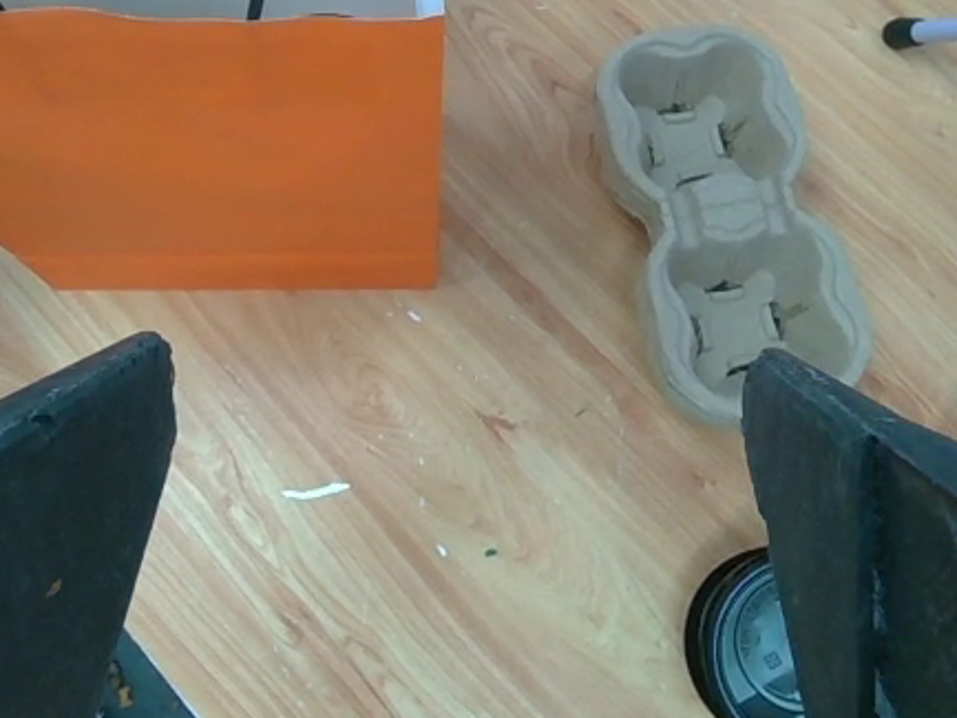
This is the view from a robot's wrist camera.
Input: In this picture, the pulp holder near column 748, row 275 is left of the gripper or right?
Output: For the pulp holder near column 748, row 275, it's right.
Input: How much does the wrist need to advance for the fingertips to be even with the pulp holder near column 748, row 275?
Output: That'd be 0.232 meters.
